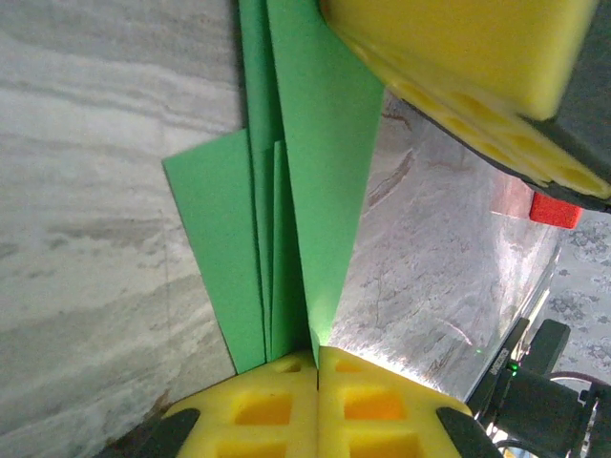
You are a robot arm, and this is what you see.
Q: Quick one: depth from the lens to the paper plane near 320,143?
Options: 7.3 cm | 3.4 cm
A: 7.3 cm
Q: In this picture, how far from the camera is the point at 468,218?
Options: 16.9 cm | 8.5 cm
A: 16.9 cm
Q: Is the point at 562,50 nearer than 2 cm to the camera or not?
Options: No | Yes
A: No
